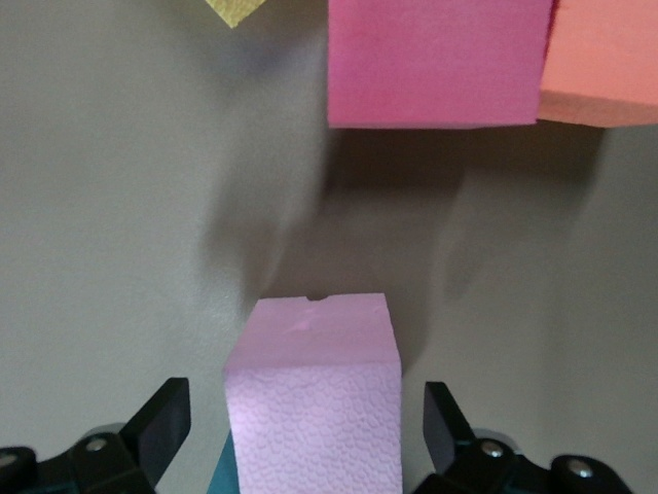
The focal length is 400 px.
How far away from the viewer does the pink block seen at (314, 375) sit? Use millimeters. Answer in a sentence. That's 131 mm.
For alignment with the pink block seen at (314, 375), how should the TCP move across and up or down in its own frame? Use millimeters. Answer in a sentence. Adjust 4 mm to the right and 24 mm up.
